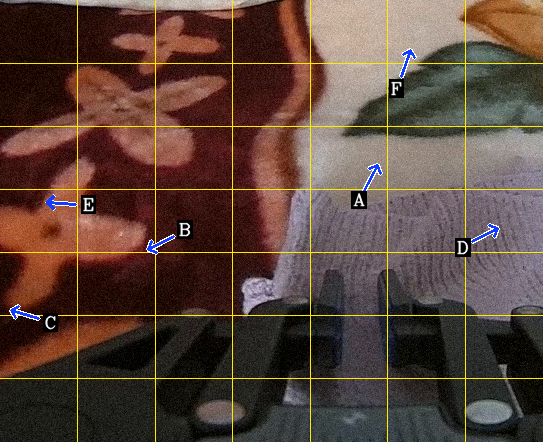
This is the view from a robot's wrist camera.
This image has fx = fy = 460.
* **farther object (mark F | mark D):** Mark F
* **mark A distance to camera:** 264 mm
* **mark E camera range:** 249 mm
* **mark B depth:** 229 mm
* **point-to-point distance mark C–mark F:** 396 mm
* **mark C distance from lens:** 197 mm
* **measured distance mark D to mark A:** 93 mm
